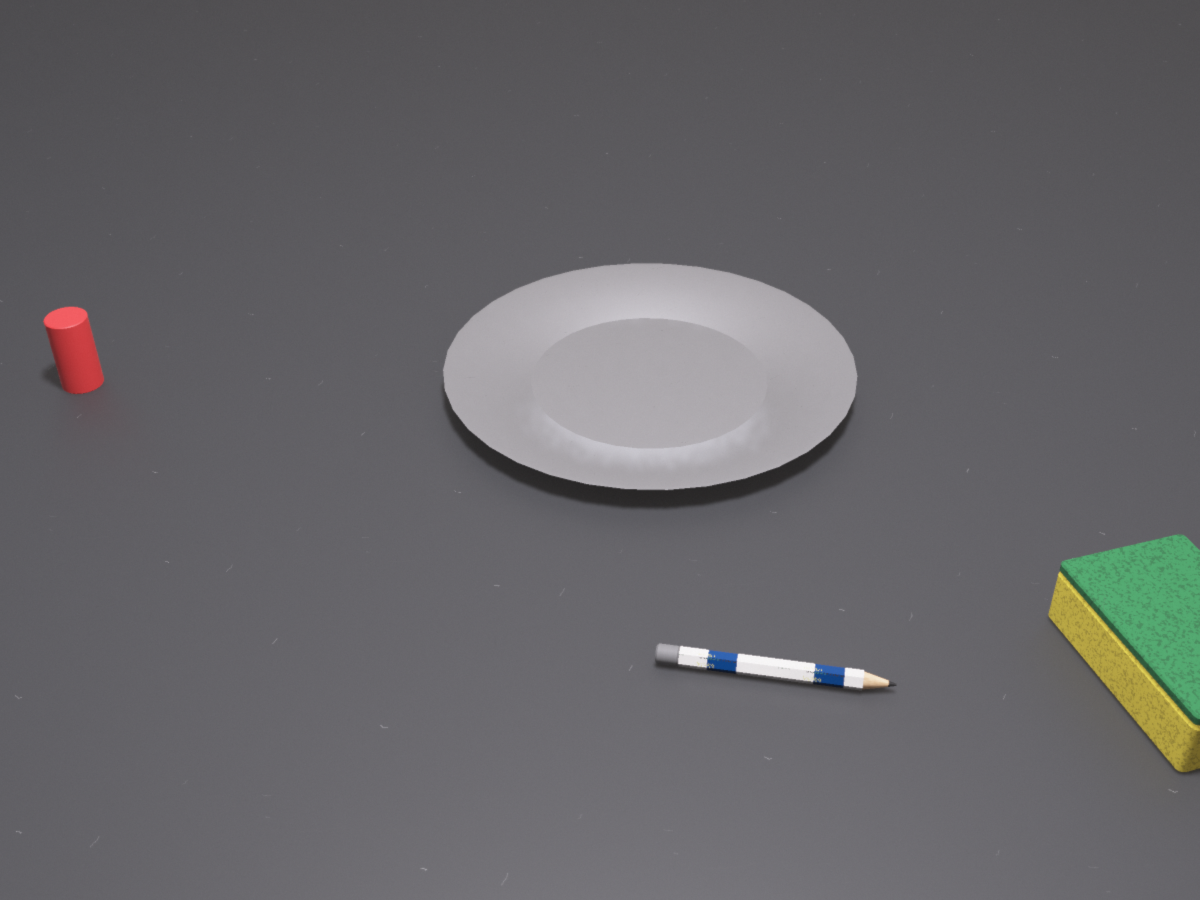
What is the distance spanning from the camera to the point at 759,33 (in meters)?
1.43

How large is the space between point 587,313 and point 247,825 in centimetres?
45.6

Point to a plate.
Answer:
(650, 376)

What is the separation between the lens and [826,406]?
862 mm

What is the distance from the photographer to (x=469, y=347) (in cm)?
92.0

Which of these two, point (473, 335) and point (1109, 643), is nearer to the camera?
point (1109, 643)

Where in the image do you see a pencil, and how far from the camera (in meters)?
[768,668], 0.690 meters

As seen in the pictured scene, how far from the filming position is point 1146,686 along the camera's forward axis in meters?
0.66

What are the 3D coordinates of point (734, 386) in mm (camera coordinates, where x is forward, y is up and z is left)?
(899, 41, -86)

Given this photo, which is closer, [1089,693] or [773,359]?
[1089,693]

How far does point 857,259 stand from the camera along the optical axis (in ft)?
3.42

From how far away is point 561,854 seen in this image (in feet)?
2.01

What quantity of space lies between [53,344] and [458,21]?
71.8cm

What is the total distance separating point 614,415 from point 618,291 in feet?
0.47

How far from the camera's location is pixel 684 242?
1065 millimetres

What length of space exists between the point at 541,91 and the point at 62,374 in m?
0.58

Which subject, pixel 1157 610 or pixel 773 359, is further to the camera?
pixel 773 359

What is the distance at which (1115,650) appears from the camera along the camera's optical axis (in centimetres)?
67.5

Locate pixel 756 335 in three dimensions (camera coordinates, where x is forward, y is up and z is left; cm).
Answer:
(94.2, 7.7, -10.5)
